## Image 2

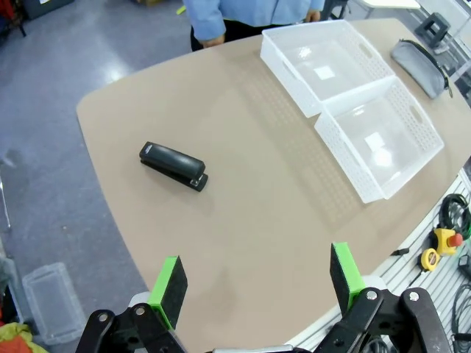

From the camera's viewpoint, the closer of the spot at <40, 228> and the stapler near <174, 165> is the stapler near <174, 165>.
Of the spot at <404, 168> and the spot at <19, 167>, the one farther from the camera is the spot at <19, 167>.
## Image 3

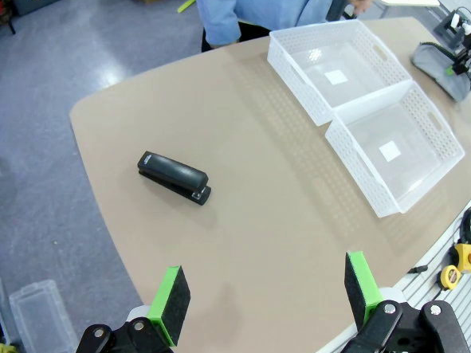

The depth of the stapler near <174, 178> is 41.0 centimetres.
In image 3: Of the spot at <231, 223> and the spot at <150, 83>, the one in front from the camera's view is the spot at <231, 223>.
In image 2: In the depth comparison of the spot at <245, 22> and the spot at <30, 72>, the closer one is the spot at <245, 22>.
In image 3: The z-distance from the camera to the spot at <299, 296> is 42.1 centimetres.
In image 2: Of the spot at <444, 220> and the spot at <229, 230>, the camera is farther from the spot at <444, 220>.
